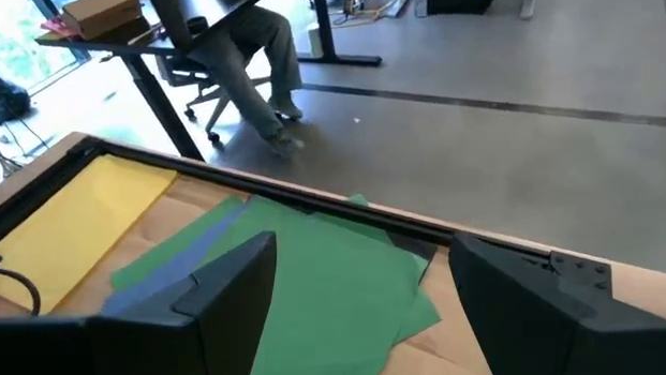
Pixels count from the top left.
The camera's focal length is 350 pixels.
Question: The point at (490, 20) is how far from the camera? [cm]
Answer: ~260.3 cm

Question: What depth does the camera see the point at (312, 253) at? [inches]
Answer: ~19.5 in

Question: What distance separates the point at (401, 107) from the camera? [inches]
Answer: ~80.8 in

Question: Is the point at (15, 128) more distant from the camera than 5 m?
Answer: No

